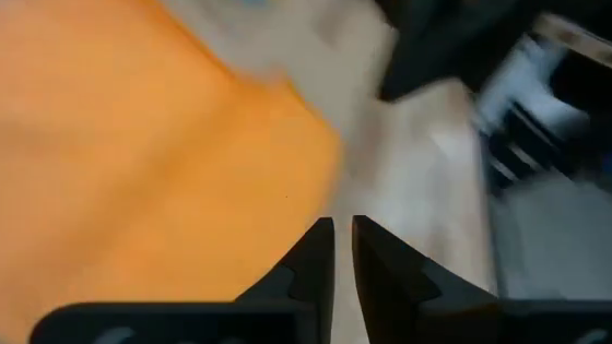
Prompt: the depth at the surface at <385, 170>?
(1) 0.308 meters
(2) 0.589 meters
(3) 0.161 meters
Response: 1

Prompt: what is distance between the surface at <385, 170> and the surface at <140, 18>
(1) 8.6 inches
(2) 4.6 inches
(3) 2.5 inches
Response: 1

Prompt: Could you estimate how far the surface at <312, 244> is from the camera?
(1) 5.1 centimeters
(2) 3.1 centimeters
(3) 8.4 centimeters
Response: 3

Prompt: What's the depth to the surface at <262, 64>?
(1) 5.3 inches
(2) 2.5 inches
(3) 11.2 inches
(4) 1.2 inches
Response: 3

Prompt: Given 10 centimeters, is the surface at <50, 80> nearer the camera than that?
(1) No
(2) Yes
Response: 1

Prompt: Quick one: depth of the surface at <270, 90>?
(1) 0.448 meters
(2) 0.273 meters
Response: 2

